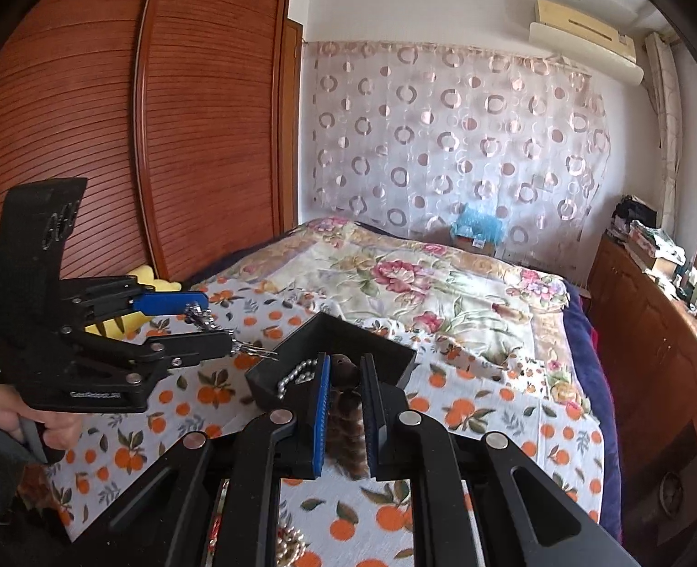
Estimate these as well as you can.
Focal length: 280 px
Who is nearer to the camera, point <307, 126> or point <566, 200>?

Point <566, 200>.

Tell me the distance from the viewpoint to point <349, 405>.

11 centimeters.

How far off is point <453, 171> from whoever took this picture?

177 centimeters.

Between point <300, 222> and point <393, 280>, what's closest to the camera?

Point <393, 280>.

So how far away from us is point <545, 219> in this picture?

156 centimeters.

